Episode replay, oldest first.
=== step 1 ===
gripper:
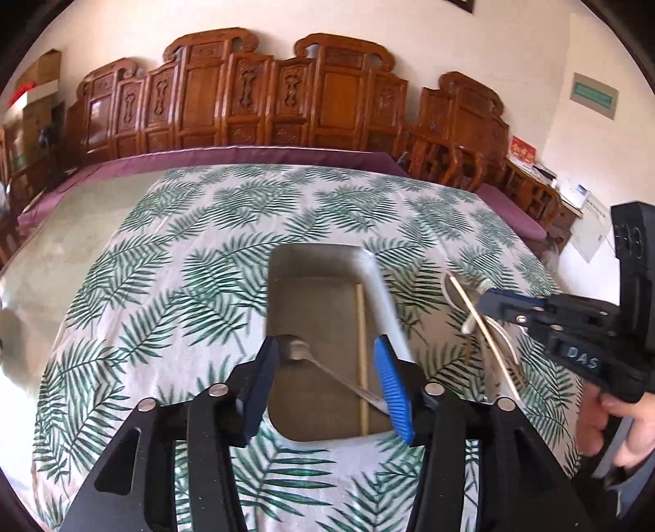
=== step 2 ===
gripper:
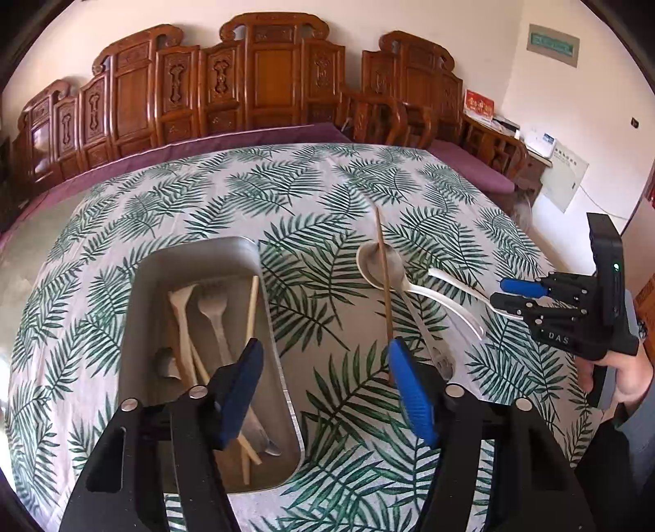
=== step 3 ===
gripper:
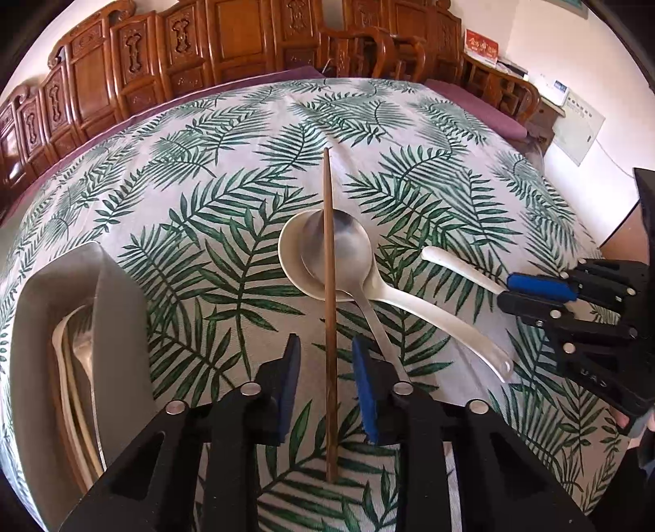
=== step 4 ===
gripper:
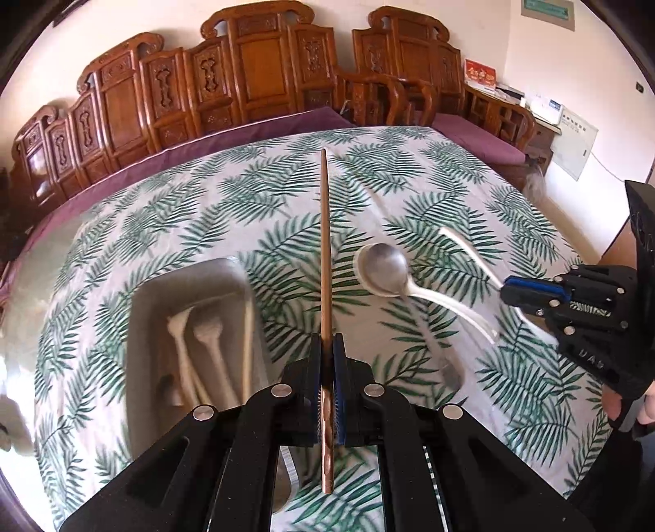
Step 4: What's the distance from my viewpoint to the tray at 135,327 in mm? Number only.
176
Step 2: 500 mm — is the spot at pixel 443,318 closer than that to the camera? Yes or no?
yes
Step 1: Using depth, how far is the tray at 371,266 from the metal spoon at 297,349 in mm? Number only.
127
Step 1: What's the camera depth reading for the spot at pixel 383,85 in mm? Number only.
991
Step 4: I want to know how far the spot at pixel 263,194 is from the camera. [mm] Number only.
366
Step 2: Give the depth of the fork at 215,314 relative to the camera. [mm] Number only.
206
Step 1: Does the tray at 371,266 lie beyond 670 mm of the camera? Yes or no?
no
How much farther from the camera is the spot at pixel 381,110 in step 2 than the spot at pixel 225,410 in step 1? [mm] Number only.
654
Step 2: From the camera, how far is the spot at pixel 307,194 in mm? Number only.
388
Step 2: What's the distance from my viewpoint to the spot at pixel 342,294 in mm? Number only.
261
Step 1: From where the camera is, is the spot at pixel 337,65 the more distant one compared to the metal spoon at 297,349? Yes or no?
yes
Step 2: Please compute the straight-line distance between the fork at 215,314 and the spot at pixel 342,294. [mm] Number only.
129
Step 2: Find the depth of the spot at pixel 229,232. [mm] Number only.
308
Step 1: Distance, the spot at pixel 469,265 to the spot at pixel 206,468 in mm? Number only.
467
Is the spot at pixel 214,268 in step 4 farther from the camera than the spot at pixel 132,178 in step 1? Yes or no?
no
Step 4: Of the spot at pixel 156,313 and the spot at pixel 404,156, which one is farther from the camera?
spot at pixel 404,156
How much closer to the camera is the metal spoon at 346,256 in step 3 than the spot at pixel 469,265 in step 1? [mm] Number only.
256
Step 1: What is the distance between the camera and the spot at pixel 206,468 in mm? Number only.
44
